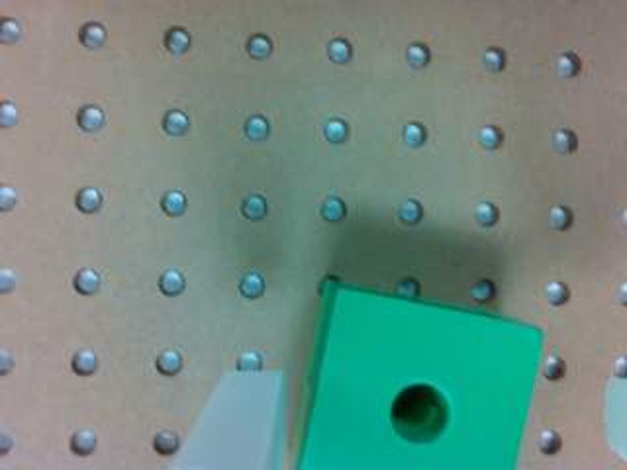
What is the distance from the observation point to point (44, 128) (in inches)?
7.22

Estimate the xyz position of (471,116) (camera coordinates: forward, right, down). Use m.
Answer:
(0.196, 0.051, -0.038)

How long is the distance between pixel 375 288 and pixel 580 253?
70 mm

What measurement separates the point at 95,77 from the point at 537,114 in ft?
0.461

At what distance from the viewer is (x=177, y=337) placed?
0.621ft

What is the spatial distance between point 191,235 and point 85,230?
32mm

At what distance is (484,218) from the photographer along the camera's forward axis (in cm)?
19.8

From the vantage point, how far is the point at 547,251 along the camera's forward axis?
0.200 m

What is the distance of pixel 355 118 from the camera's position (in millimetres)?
192

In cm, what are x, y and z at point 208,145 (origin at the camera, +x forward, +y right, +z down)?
(18.8, -3.3, -2.7)

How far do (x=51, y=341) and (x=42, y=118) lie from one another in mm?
68

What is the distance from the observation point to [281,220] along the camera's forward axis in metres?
0.191

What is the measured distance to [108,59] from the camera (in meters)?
0.184

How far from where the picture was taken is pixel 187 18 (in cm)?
18.6

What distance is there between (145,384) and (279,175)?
0.078 meters

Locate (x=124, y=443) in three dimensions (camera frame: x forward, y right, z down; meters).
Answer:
(0.189, -0.060, 0.066)

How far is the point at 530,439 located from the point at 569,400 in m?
0.019

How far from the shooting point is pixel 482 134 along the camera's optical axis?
0.196 m
